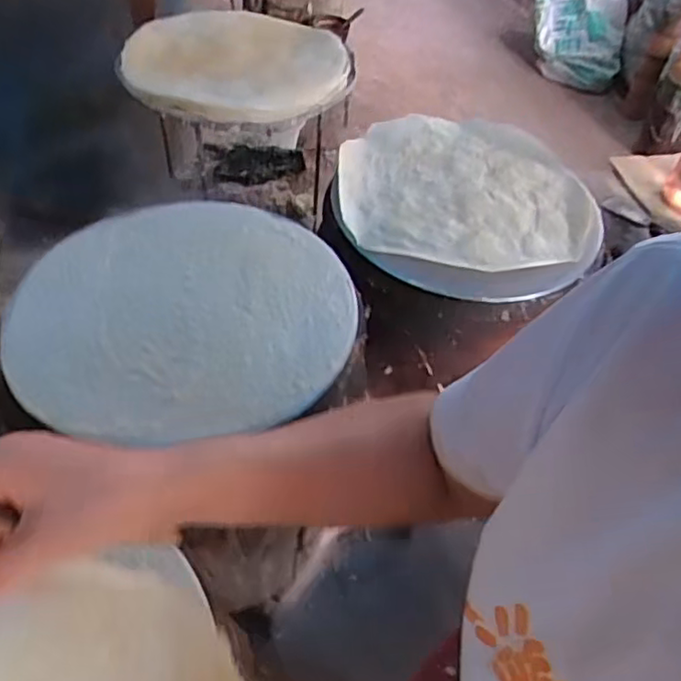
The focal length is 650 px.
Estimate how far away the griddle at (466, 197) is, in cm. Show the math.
Opposite edges: (330, 196), (604, 227)
Actual size ≈ 39.1 cm
Size in pixels = √((604 - 330)² + (227 - 196)²) = 276 px
Distance = focal length · actual size / size in pixels = 650 · 39.1 / 276 = 92.1 cm
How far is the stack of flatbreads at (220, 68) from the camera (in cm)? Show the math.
Opposite edges: (114, 65), (355, 72)
Actual size ≈ 40.9 cm
Size in pixels = √((355 - 114)² + (72 - 65)²) = 241 px
Distance = focal length · actual size / size in pixels = 650 · 40.9 / 241 = 110.3 cm
